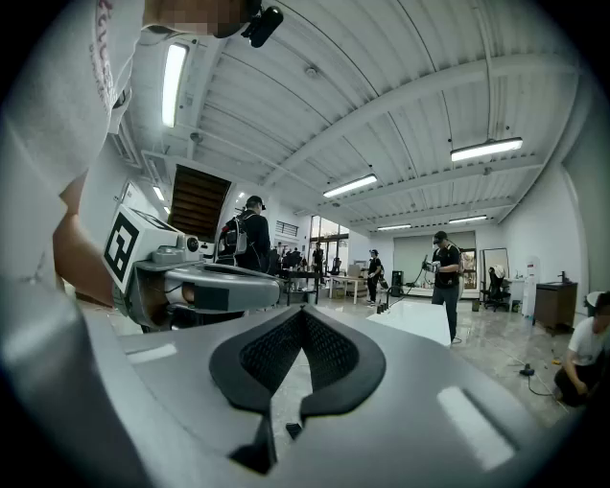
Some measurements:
direct distance the spot at (344, 165)–the spot at (207, 203) (metres):
3.40
distance the spot at (183, 190) to the spot at (314, 116) (metres):
3.31
the spot at (324, 151) camera depth (metres):
2.15
the spot at (191, 198) to the spot at (354, 201) straight line (metres):
4.12
camera range to the spot at (191, 198) (metres):
3.02
the spot at (314, 116) distance from lens (metres):
1.53
nearest pick (the spot at (183, 190), the spot at (207, 203)):
spot at (183, 190)
the spot at (354, 201) z distance from camera (metres):
3.43
